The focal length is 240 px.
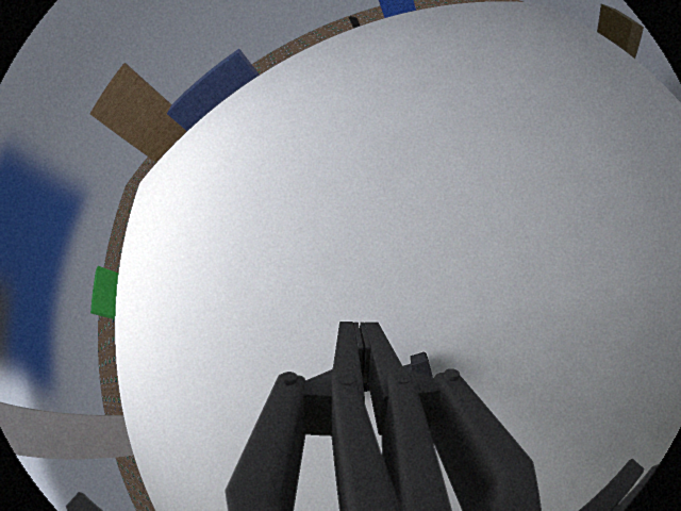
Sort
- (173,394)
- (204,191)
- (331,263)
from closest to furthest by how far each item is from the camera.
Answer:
1. (331,263)
2. (173,394)
3. (204,191)

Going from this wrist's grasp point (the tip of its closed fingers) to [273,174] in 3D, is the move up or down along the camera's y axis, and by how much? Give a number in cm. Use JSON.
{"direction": "up", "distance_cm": 13.2}

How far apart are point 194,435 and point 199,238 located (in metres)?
0.246

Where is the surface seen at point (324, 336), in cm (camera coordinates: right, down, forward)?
(-1.2, 6.1, 17.0)

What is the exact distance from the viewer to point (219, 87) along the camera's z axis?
1317 millimetres

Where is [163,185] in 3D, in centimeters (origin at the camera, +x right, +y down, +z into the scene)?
(-38.2, -15.0, 39.7)

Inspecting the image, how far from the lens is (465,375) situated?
0.412 ft

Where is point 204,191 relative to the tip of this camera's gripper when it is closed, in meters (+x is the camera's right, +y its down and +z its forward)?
(-0.210, -0.135, 0.194)

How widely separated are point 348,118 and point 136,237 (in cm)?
48.7

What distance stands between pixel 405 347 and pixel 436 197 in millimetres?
115

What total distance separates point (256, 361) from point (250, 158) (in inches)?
9.75

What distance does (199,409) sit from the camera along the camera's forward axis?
18.8cm

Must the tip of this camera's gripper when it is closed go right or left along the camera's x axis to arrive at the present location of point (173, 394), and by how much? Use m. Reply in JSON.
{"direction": "left", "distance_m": 0.216}

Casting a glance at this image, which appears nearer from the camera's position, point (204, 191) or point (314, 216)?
point (314, 216)

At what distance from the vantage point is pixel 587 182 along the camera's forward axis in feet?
0.396

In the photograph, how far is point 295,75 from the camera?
34.0 cm

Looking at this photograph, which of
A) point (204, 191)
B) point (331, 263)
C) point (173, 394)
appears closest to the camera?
point (331, 263)

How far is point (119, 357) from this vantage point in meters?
0.290

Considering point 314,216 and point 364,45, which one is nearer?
point 314,216

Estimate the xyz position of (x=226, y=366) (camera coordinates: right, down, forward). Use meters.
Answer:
(-0.110, 0.107, 0.192)

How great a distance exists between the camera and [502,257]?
0.140 metres

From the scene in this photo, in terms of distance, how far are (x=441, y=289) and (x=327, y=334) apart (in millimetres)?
88

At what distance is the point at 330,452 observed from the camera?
0.135 meters

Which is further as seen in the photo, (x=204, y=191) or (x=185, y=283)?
(x=204, y=191)

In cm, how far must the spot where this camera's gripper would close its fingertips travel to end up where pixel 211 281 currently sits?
19.7

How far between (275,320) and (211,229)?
0.513 ft

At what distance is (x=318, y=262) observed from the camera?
0.192m
